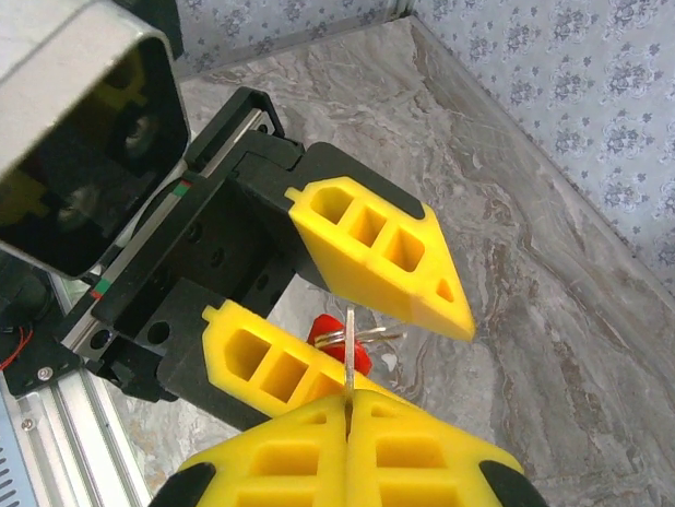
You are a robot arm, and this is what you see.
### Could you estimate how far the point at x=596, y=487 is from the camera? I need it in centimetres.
Roughly 49.1 centimetres.

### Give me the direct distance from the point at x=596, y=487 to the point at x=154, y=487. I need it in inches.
Approximately 19.4 inches.

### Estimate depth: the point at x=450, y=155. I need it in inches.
The camera is 26.8 inches from the point at x=450, y=155.

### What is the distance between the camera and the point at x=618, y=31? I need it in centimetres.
I'd estimate 56.0 centimetres.

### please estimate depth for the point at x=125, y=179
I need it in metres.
0.096 metres.

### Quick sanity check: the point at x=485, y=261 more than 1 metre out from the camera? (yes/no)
no

